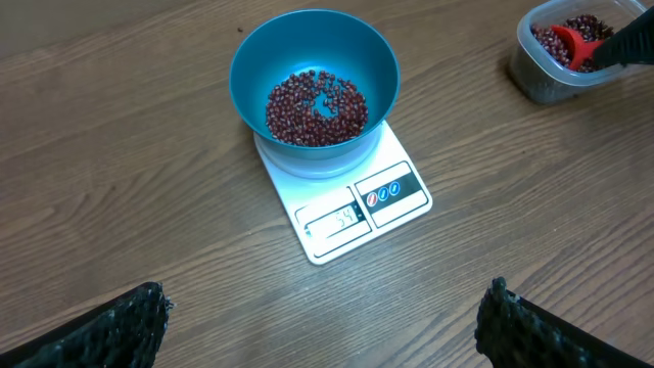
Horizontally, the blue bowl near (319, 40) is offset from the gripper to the left.
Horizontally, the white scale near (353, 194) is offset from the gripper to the right.
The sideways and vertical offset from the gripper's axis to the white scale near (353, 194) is 3 cm to the right and 10 cm down.
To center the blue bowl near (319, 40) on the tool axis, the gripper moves 1 cm to the left and 5 cm up.
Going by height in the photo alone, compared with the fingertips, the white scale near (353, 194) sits higher.
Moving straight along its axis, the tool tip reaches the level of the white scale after 25 cm.
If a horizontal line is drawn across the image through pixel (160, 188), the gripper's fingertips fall below it.
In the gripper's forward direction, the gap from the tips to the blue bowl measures 34 cm.
